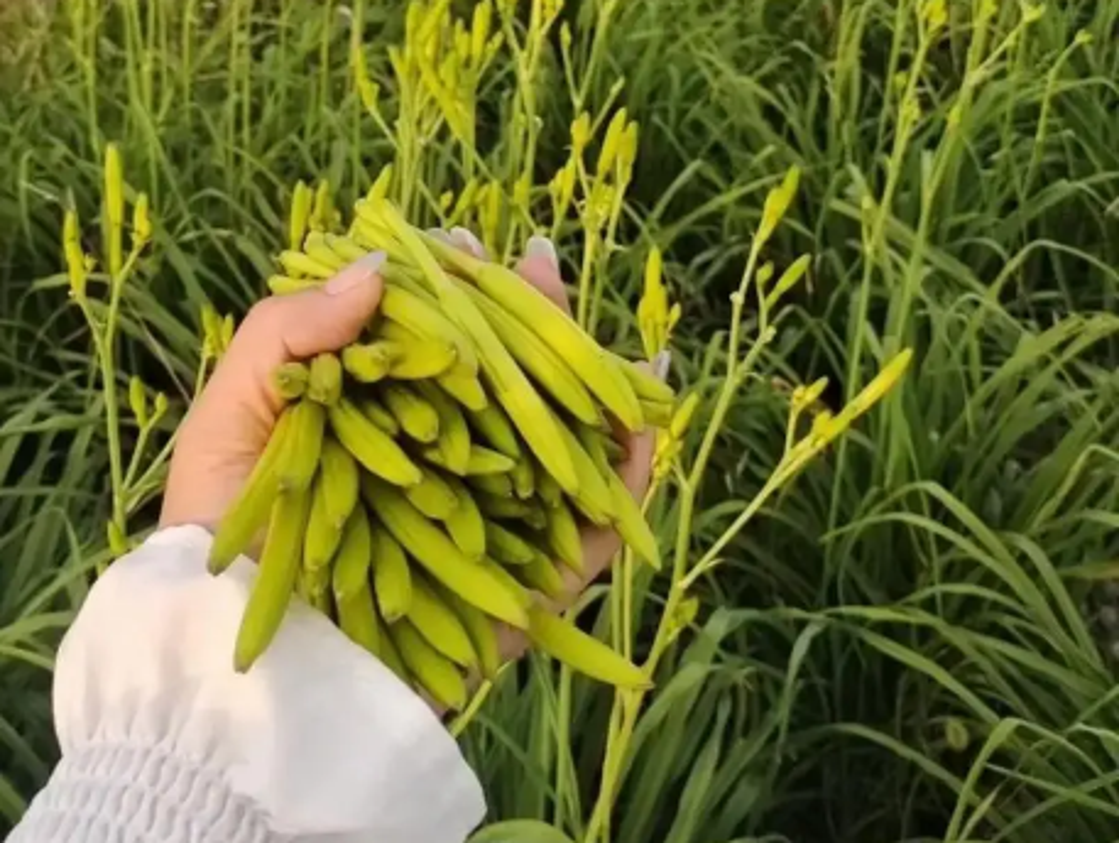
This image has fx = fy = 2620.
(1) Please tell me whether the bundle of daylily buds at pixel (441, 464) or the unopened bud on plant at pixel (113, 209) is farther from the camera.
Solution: the unopened bud on plant
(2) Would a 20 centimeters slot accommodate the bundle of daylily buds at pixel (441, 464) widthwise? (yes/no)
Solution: yes
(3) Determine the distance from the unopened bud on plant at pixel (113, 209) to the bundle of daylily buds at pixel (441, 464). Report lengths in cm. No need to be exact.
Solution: 36 centimeters
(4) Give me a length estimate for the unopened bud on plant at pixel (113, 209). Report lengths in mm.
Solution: 58 millimeters
